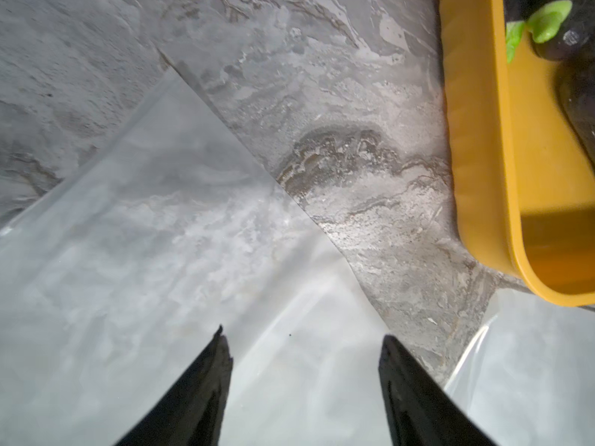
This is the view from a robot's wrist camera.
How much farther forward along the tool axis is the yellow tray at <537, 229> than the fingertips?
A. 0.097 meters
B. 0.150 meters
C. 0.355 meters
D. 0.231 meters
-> B.
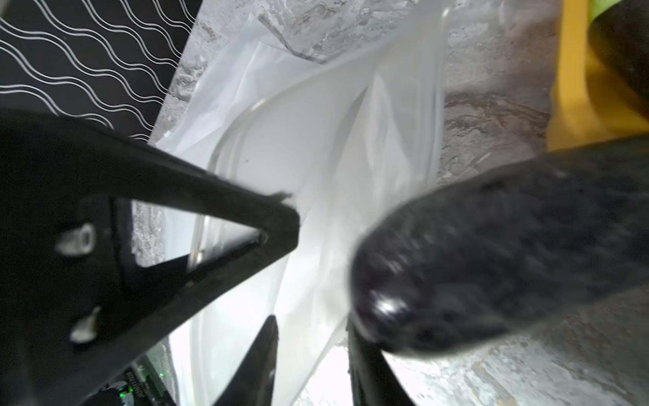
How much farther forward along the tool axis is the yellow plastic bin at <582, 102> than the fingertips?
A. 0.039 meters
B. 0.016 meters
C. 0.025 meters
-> A.
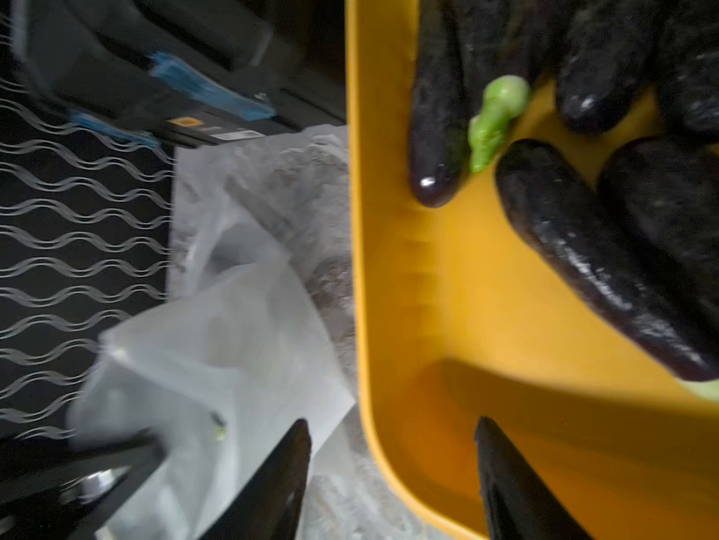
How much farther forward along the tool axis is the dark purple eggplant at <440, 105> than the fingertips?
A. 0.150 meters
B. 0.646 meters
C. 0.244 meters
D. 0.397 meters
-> A.
